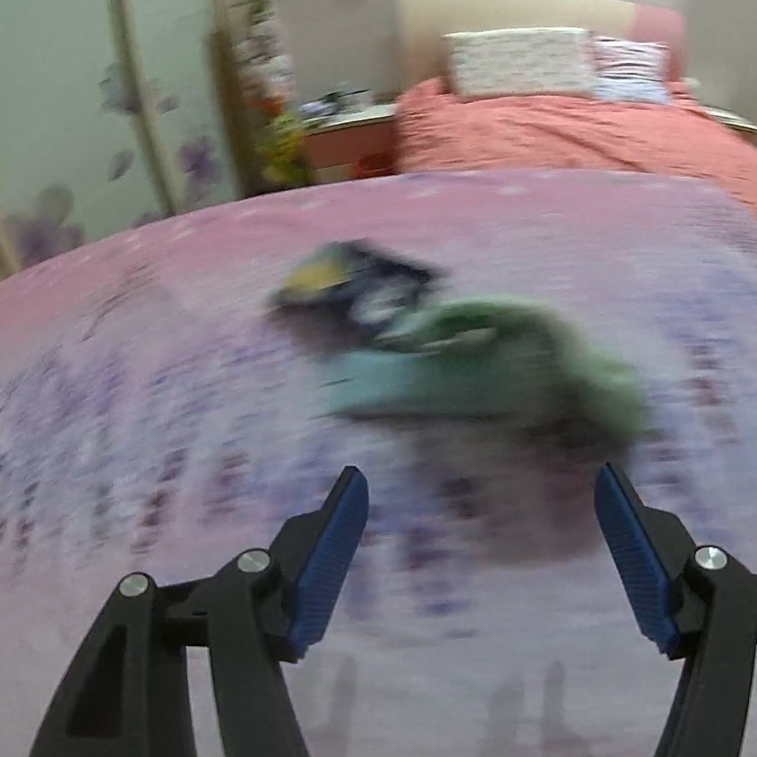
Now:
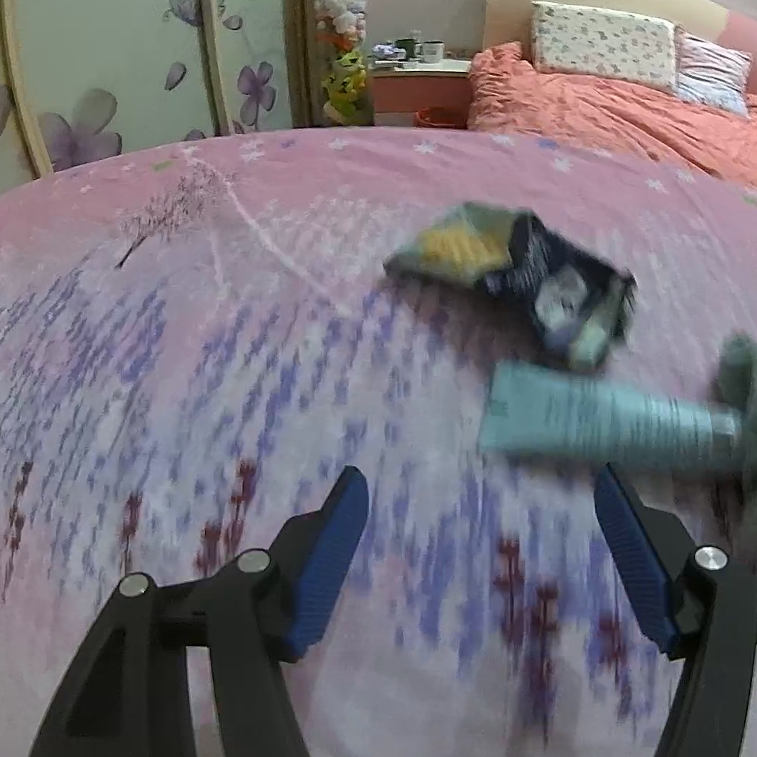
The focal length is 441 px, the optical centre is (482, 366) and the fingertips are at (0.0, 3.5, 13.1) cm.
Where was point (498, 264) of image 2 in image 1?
[335, 284]
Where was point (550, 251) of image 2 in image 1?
[376, 266]
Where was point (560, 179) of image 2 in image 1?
[417, 205]
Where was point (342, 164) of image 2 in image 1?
[248, 229]
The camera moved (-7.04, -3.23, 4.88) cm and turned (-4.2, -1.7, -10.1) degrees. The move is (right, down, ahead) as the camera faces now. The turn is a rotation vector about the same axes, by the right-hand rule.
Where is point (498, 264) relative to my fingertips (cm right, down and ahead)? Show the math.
Match in image 1: (335, 284)
Lens distortion: small
With the camera's turn undone = (335, 284) rotated by (4.2, 1.7, 10.1) degrees = (366, 227)
Disparity in x = 366 - 498 = -132 px
Pixels from centre = 366 - 482 = -116 px
Depth = (focal length * move right - pixels from centre * move ahead) / disparity = (441 * (-7.04) - (-116) * 4.88) / (-132) = (-3104.64 - (-566.08)) / (-132) = -2538.56 / (-132) = 19.2 cm
Right of the camera = (x - centre x) * depth / focal length = (498 - 482) * 19.2 / 441 = 0.7 cm
Down from the camera = (y - centre y) * depth / focal length = (264 - 366) * 19.2 / 441 = -4.4 cm
Offset = (right, down, depth) - fingertips = (0.7, -4.4, 19.2) - (0.0, 3.5, 13.1) = (0.7, -7.9, 6.1) cm
Is that point where the fingertips would close? no
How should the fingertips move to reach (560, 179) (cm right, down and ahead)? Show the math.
Match in image 1: (417, 205)
Lens distortion: too large to triangulate
Depth: about 29.3 cm
Right of the camera: about 5.5 cm
Down from the camera: about -13.5 cm
Offset = (right, down, depth) - fingertips = (5.5, -13.5, 29.3) - (0.0, 3.5, 13.1) = (5.5, -17.0, 16.2) cm
Is that point where the fingertips would close? no
